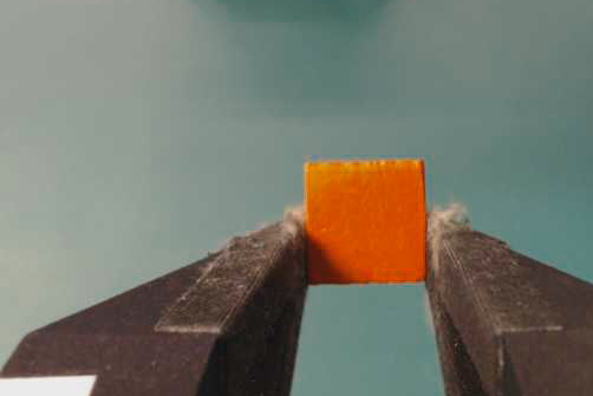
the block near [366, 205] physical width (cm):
2.4
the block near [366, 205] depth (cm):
15.6
